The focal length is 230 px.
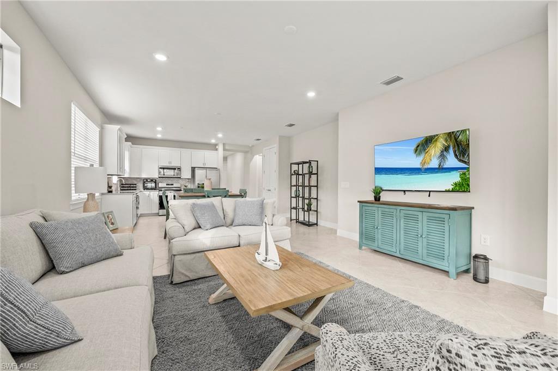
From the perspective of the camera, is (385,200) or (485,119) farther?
(385,200)

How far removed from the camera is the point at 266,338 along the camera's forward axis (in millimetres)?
1613

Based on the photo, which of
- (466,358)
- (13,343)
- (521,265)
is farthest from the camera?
(521,265)

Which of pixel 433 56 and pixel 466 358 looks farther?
pixel 433 56

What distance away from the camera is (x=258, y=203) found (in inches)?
138

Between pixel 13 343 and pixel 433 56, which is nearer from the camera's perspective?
pixel 13 343

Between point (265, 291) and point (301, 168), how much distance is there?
5607mm

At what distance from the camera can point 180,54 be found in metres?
2.73

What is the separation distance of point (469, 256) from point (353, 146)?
2492mm

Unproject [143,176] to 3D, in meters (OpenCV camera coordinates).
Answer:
(-4.40, -0.30, 7.57)

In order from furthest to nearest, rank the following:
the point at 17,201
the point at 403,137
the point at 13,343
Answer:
the point at 403,137, the point at 17,201, the point at 13,343

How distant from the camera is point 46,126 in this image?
2.42 m

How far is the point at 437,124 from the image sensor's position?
10.5 feet

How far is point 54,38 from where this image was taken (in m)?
2.41

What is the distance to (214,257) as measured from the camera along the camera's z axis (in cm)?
203

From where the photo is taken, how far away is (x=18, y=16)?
6.38ft

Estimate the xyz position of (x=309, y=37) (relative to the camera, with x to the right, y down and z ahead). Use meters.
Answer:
(0.31, -1.52, 2.40)

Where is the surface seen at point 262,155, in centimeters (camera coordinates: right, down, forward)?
(-57, -106, 825)

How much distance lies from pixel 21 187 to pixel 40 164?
400mm

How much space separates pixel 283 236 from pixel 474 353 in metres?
2.92

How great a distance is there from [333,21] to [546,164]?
250 cm

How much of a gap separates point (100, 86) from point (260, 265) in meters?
3.81

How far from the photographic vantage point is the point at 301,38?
2.42m
